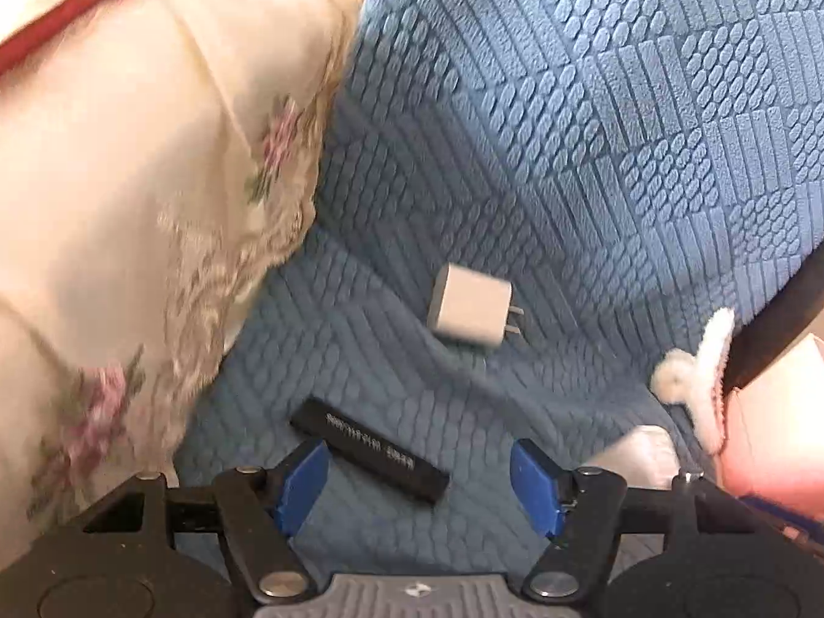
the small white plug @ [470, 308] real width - 2 inches
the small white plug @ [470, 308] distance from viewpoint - 10 inches
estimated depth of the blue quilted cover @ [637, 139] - 8 inches
